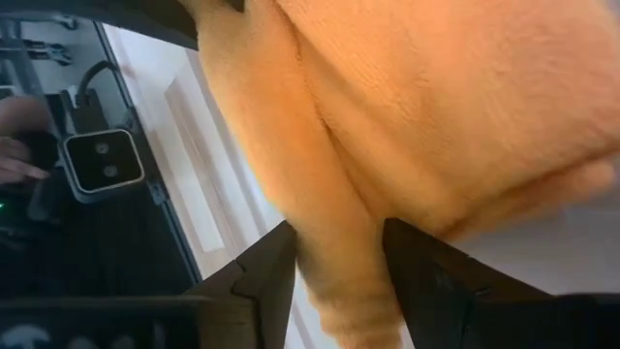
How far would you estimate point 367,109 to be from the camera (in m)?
0.10

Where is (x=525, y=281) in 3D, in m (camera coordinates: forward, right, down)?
(0.093, 0.064, 0.031)

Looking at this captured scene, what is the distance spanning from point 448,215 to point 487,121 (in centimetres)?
3.0

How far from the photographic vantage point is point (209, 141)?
0.19 m

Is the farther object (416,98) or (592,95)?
(416,98)

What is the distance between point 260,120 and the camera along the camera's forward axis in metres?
0.10

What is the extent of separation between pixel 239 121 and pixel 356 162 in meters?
0.04

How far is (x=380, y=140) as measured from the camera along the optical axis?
0.319ft

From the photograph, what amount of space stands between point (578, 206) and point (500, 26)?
5.0cm

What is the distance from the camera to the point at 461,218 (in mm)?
94

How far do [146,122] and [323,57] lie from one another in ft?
0.65

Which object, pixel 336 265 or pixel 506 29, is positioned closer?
pixel 506 29

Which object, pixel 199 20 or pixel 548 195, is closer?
pixel 548 195

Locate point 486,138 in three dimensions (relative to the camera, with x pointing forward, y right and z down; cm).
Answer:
(8.2, 4.6, -1.0)

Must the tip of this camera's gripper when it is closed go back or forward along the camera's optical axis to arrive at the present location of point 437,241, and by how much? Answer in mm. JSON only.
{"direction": "back", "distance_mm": 25}

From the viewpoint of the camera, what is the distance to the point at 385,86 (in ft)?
0.30

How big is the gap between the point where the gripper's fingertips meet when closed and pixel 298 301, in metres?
0.08

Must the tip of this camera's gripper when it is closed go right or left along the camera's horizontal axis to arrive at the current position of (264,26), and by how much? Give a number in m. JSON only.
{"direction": "left", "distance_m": 0.025}

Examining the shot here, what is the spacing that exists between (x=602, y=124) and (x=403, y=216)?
0.175 feet

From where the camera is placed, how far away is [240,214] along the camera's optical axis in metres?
0.19

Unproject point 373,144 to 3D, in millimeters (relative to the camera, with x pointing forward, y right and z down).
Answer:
(98, 19, -10)

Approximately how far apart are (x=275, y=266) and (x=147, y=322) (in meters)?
0.04

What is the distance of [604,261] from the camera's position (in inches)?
3.16

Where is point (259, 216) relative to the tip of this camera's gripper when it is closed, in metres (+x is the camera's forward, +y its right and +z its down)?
(0.066, -0.039, 0.004)

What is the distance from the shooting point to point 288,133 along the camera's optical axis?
101 millimetres
